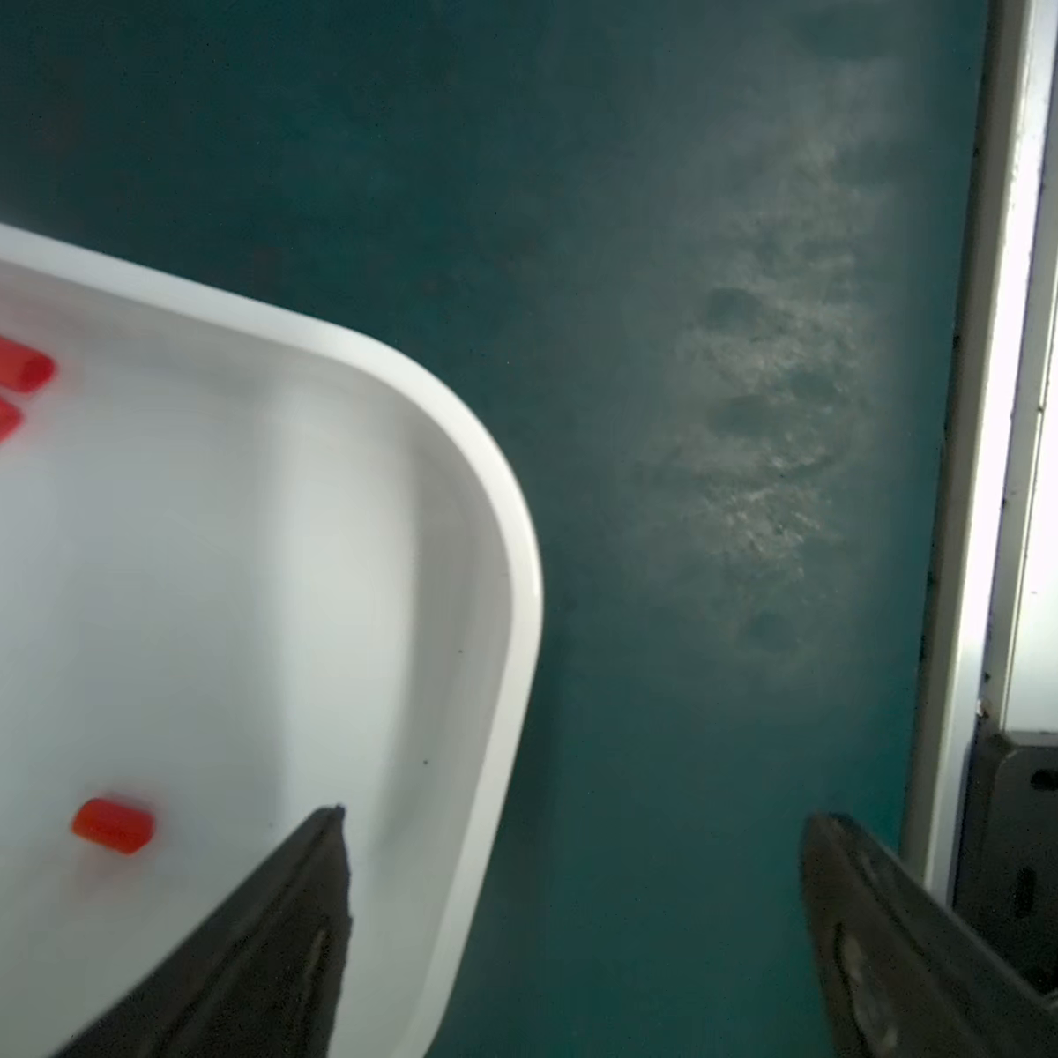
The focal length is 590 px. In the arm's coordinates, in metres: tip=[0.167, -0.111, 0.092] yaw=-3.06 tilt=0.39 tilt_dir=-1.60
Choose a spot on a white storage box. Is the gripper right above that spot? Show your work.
White storage box: pixel (201, 604)
Where the gripper would land: (573, 671)
Error right in the image ≈ -0.108 m
Error up in the image ≈ 0.022 m
Image right, in the arm's axes = (cos(yaw), sin(yaw)) = (cos(-3.06), sin(-3.06)) = (-0.997, -0.082)
Image up, in the arm's axes = (-sin(yaw), cos(yaw)) = (0.082, -0.997)
Move = error right × image right + error up × image up = -0.108 × (-0.997, -0.082) + 0.022 × (0.082, -0.997) = (0.109, -0.013) m
New position = tip + move = (0.167, -0.111) + (0.109, -0.013) = (0.276, -0.124) m
Distance to move = √(0.109² + (-0.013)²) = 0.110 m
Lined up (within 0.02 m)? 0.110 ≥ 0.02, so no
